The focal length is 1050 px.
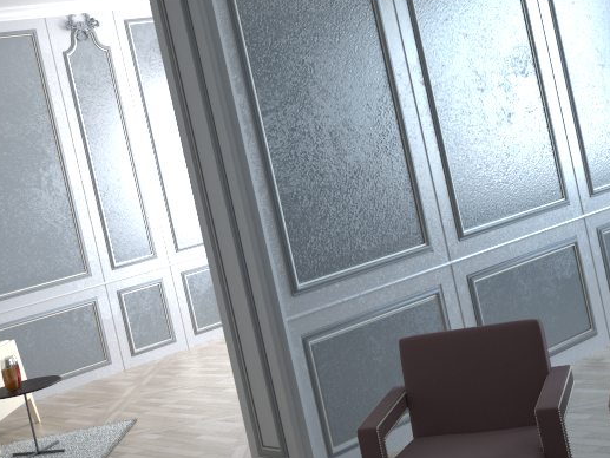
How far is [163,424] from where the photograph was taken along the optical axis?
570 cm

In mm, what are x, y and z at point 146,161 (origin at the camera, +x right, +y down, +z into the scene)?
(-1216, -522, 7977)

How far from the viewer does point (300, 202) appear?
4.15 metres

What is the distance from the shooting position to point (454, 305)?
15.3 feet

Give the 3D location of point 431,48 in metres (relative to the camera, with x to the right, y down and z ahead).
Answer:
(0.56, -0.81, 4.73)

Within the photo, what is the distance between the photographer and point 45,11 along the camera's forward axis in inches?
295

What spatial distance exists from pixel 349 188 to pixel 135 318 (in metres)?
3.85

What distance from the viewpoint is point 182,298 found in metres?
8.08

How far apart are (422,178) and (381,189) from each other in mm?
260

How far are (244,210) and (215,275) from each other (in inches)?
14.4

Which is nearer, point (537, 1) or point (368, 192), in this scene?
point (368, 192)

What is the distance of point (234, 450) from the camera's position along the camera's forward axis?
4.87m

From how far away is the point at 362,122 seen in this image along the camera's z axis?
4.41 meters

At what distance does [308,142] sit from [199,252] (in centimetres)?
415

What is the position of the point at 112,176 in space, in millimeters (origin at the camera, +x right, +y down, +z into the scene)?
(-1444, -394, 7771)

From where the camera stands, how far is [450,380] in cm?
331

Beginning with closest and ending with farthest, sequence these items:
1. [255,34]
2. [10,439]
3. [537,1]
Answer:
[255,34] < [537,1] < [10,439]

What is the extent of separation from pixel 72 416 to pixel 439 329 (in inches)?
111

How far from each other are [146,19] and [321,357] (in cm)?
466

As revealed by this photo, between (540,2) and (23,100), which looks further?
(23,100)

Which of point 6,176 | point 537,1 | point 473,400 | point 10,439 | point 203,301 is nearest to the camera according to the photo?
point 473,400

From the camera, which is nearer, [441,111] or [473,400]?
[473,400]

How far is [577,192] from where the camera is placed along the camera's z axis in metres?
5.34
